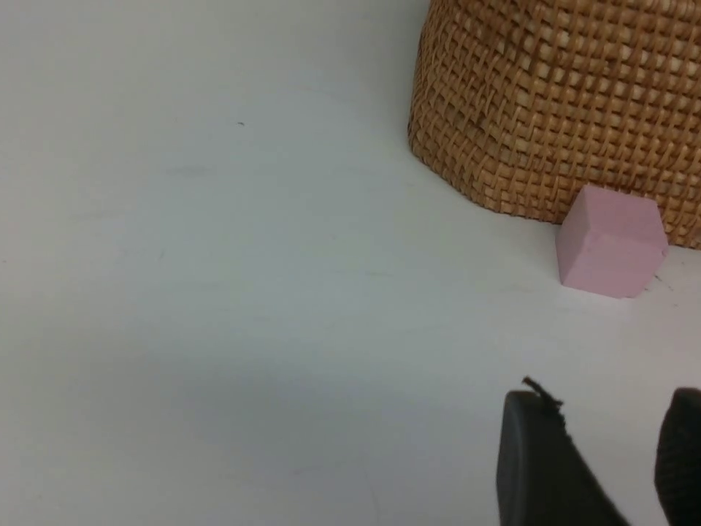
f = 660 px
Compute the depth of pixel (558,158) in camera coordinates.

0.313 m

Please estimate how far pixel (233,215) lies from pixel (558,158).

0.155 m

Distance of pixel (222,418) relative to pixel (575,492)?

0.166 m

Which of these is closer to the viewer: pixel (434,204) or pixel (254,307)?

Pixel (254,307)

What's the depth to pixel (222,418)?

0.228 m

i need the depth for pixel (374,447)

0.230 m

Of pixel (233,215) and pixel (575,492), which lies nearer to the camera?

Pixel (575,492)

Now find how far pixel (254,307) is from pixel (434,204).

0.118 m

